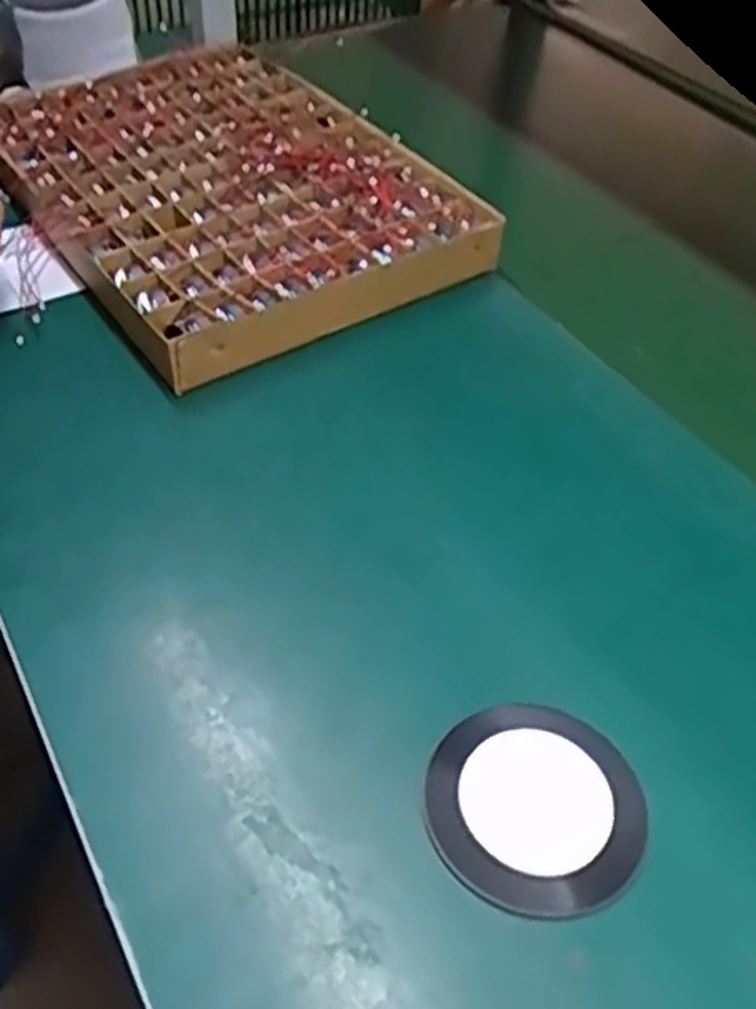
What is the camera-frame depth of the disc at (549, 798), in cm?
43.1
